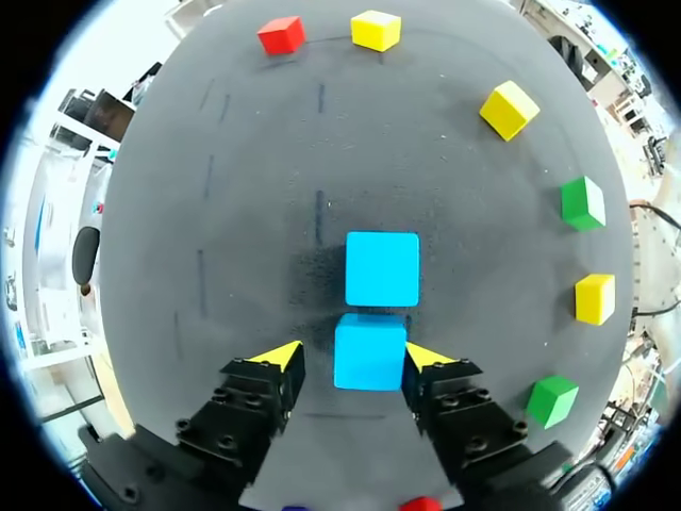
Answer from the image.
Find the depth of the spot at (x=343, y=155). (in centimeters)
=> 12.2 centimeters
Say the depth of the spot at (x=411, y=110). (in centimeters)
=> 12.1 centimeters
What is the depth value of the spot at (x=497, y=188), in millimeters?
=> 115 millimeters
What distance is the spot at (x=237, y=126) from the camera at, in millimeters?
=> 129 millimeters
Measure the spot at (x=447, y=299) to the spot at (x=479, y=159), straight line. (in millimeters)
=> 92 millimeters
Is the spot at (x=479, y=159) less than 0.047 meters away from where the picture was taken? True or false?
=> false
